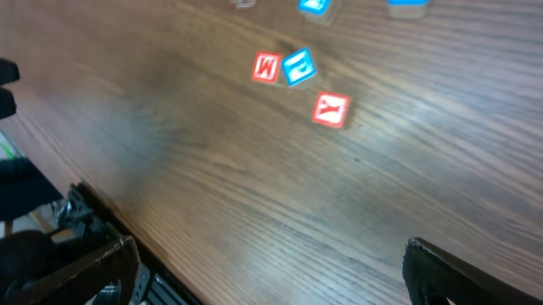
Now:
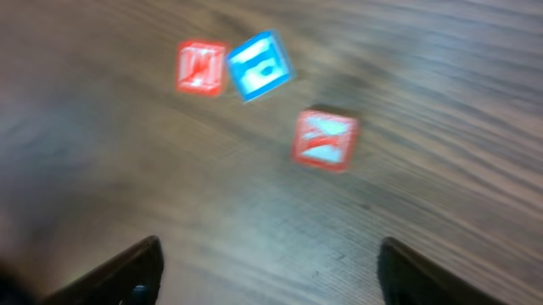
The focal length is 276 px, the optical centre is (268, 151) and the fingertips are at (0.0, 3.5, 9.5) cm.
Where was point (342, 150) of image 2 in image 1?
[340, 115]
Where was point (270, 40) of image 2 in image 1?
[305, 52]
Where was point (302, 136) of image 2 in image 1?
[318, 107]
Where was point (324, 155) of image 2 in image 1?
[329, 118]
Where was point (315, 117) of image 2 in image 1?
[327, 96]
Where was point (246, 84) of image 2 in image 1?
[290, 76]
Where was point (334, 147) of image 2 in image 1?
[335, 113]
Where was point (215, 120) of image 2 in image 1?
[269, 102]
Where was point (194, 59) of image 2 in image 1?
[264, 62]
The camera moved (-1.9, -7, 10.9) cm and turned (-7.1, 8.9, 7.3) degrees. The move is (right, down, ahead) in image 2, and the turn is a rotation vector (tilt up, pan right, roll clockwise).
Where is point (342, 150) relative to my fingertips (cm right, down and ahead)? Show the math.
In image 1: (340, 115)
Lens distortion: small
With the camera's turn undone = (340, 115) rotated by (7.1, -8.9, -7.3) degrees = (290, 75)
Parallax in y = 75 - 150 = -75 px
Pixels from centre = 75 - 151 = -76 px
Depth = (focal length × move down - pixels from centre × move ahead) / parallax = (276 × (-7) - (-76) × 10.9) / (-75) = (-1932 - (-828.4)) / (-75) = -1103.6 / (-75) = 14.7 cm
Right of the camera = (x - centre x) × depth / focal length = (342 - 268) × 14.7 / 276 = 3.9 cm
Down from the camera = (y - centre y) × depth / focal length = (150 - 151) × 14.7 / 276 = -0.1 cm
Offset = (right, down, depth) - fingertips = (3.9, -0.1, 14.7) - (0.0, 3.5, 9.5) = (3.9, -3.6, 5.2) cm
If I closed now, would that point be between the fingertips? no
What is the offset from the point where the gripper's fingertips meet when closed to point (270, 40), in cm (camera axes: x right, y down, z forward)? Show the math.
In image 1: (305, 52)
Lens distortion: small
With the camera's turn undone = (305, 52) rotated by (7.1, -8.9, -7.3) degrees = (247, 11)
Parallax in y = 11 - 40 = -29 px
Pixels from centre = 11 - 151 = -140 px
Depth = (focal length × move down - pixels from centre × move ahead) / parallax = (276 × (-7) - (-140) × 10.9) / (-29) = (-1932 - (-1526)) / (-29) = -406 / (-29) = 14.0 cm
Right of the camera = (x - centre x) × depth / focal length = (270 - 268) × 14.0 / 276 = 0.1 cm
Down from the camera = (y - centre y) × depth / focal length = (40 - 151) × 14.0 / 276 = -5.6 cm
Offset = (right, down, depth) - fingertips = (0.1, -5.6, 14.0) - (0.0, 3.5, 9.5) = (0.1, -9.1, 4.5) cm
If I closed now, would that point be between the fingertips? no
